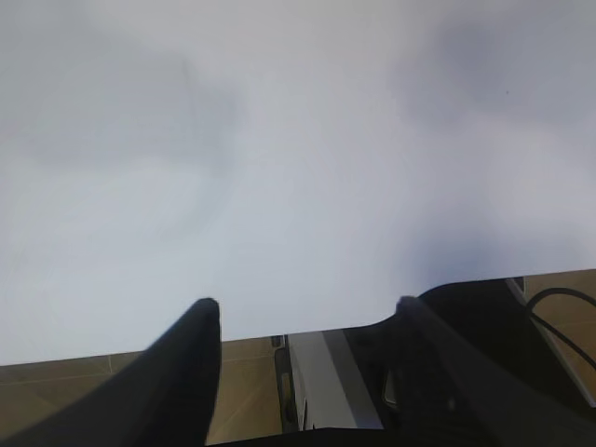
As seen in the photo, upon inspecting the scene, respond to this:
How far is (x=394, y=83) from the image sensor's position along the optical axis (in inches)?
11.74

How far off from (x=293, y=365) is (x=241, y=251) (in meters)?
0.650

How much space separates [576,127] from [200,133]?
0.253 m

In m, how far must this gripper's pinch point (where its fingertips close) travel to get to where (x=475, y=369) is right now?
0.047

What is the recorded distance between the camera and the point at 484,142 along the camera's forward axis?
1.018ft

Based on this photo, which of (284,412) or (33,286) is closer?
(33,286)

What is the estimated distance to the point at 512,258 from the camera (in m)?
0.326

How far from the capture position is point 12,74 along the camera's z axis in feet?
0.903

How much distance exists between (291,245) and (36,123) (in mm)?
174

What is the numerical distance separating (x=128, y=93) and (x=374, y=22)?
16.0cm

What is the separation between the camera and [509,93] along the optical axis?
12.07 inches

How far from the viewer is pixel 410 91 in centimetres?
30.0

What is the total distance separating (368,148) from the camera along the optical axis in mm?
303

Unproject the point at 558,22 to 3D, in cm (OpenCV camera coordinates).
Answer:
(17.0, -12.2, 30.2)

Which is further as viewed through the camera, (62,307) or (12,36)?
(62,307)

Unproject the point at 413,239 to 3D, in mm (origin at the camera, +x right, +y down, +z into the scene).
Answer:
(80, 22, 317)

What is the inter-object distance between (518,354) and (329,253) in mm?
425

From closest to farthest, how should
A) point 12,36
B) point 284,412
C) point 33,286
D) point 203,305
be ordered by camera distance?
point 203,305 < point 12,36 < point 33,286 < point 284,412

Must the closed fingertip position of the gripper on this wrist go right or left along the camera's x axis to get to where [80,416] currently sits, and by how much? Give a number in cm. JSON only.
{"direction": "left", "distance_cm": 3.4}

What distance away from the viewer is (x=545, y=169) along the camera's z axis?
0.317 metres

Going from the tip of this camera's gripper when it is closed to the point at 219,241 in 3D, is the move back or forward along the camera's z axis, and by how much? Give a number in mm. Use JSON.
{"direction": "forward", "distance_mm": 183}

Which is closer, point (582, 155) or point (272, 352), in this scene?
point (582, 155)

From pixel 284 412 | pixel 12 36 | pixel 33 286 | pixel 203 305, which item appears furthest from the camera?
pixel 284 412

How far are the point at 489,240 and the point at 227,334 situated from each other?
0.193 m

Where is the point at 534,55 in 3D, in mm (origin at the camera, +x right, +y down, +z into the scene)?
(155, -101, 304)

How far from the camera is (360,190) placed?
1.008 feet

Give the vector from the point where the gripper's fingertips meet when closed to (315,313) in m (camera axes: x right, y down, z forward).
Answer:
(0.010, 0.041, 0.197)
